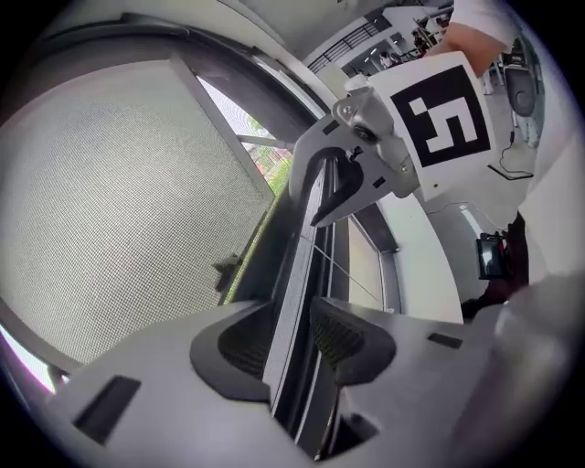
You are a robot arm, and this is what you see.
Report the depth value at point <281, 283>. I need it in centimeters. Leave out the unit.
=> 11.7
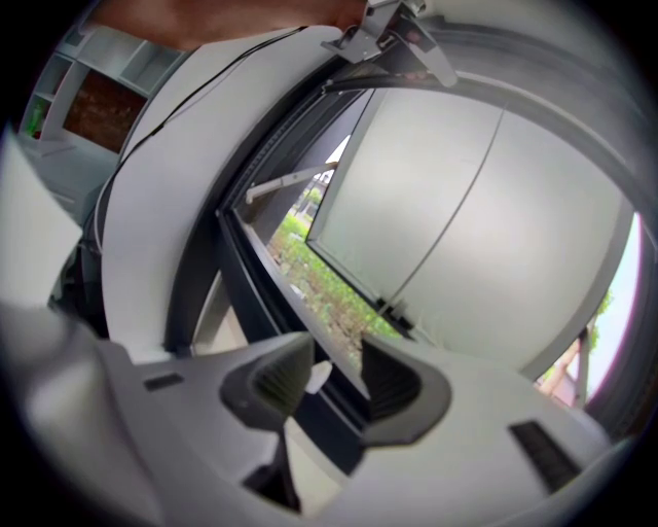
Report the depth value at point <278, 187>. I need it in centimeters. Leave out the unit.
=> 40.1
